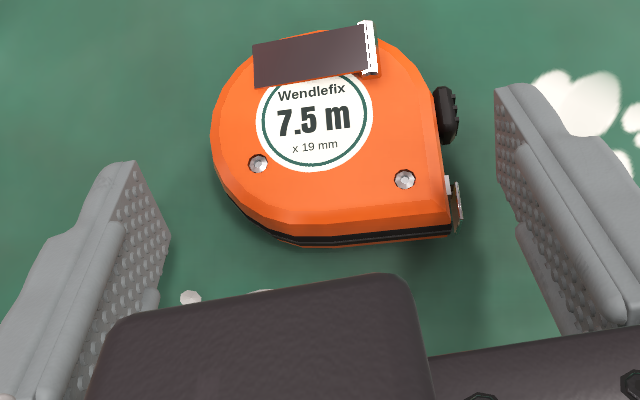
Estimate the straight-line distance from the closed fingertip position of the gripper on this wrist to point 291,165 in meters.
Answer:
0.015

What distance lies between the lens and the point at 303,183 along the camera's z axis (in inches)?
6.65

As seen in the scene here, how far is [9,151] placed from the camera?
228 mm

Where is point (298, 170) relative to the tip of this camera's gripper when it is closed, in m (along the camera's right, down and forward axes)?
(-0.006, 0.000, 0.012)

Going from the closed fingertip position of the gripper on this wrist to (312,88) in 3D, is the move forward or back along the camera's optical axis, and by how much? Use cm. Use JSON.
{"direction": "forward", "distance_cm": 2.0}

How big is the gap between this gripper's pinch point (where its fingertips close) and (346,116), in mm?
23

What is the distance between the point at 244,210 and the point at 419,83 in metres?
0.066

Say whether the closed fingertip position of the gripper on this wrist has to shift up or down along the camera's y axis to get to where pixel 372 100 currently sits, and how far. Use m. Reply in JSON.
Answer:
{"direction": "up", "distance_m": 0.021}

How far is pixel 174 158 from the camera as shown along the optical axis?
0.710ft

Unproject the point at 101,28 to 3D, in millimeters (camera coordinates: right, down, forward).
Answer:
(-91, -72, 240)

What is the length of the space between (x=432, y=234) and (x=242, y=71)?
3.12 inches

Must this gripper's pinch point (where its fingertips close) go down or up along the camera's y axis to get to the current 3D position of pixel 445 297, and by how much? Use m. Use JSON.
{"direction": "down", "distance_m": 0.041}

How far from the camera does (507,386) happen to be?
0.221 feet

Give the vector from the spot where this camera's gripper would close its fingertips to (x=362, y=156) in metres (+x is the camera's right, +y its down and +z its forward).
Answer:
(0.013, -0.004, 0.011)

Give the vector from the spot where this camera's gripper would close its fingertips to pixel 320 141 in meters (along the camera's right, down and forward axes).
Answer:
(0.000, -0.009, 0.014)

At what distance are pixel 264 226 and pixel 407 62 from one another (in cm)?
6.7

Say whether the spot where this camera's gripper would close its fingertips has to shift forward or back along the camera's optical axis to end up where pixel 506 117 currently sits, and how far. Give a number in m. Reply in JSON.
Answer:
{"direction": "back", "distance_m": 0.021}

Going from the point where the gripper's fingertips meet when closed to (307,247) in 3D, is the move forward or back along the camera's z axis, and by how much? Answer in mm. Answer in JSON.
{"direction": "forward", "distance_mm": 32}

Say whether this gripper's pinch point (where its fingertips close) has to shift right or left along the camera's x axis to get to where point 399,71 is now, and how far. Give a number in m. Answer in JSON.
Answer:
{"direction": "right", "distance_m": 0.024}

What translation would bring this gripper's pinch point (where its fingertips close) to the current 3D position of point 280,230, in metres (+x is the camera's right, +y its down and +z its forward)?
(-0.012, 0.018, 0.016)
